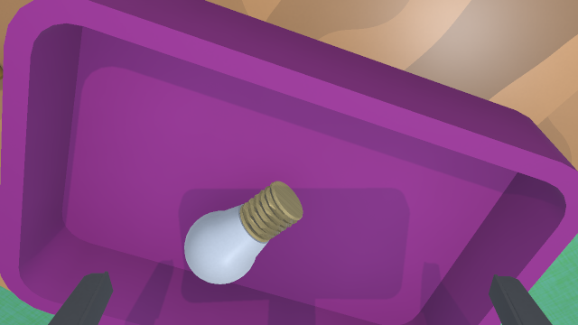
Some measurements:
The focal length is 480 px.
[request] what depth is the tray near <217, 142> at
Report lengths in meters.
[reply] roughly 0.176 meters
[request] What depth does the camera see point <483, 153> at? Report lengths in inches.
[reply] roughly 5.3 inches
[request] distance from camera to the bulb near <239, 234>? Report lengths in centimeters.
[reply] roughly 16.9 centimeters
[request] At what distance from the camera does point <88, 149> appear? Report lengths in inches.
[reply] roughly 7.1 inches
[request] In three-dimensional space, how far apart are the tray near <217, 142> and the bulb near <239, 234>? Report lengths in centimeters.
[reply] roughly 3.5 centimeters
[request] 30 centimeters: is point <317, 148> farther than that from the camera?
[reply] no
